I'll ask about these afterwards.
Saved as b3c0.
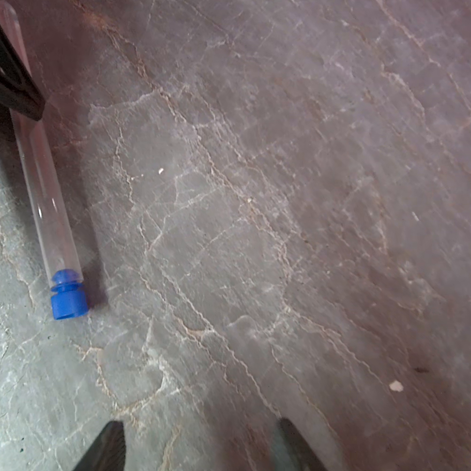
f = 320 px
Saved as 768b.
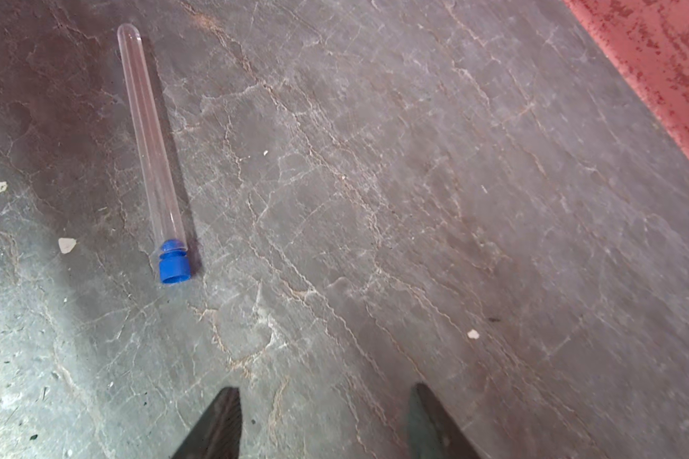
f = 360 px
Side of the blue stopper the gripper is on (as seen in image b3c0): right
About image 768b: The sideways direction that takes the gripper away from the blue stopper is right.
